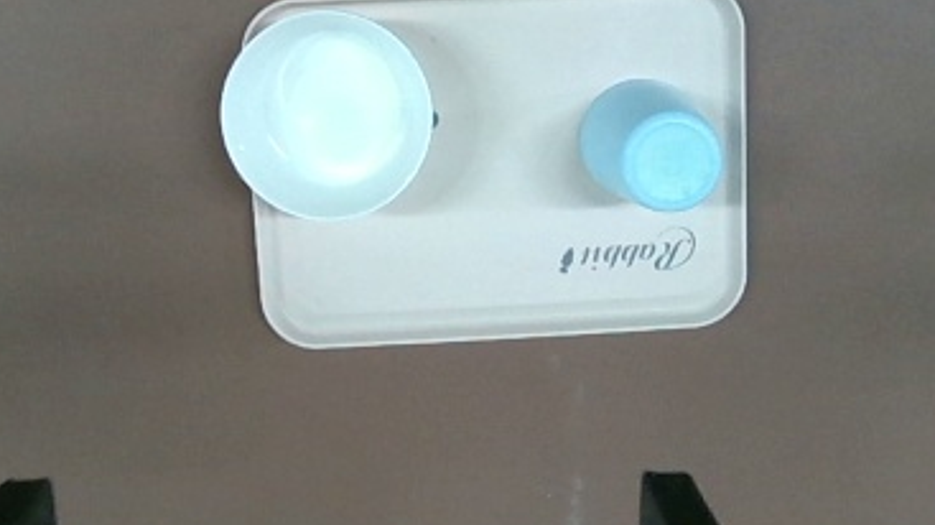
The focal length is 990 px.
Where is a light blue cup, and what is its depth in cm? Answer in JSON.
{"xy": [648, 146], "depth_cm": 52.7}
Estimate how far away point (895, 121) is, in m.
0.62
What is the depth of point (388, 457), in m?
0.64
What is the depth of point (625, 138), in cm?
53.5
